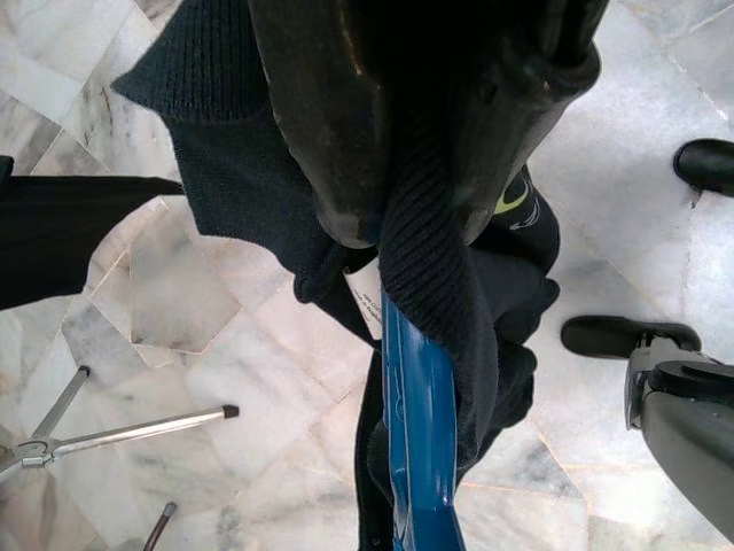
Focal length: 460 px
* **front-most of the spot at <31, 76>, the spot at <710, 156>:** The spot at <710, 156>
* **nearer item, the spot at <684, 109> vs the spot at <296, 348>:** The spot at <684, 109>
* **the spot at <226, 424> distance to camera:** 101.9 cm
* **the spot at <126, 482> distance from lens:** 114.2 cm
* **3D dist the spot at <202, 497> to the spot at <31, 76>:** 108.1 cm
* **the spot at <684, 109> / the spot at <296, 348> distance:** 76.6 cm
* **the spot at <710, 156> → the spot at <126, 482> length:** 137.8 cm
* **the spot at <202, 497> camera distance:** 107.0 cm
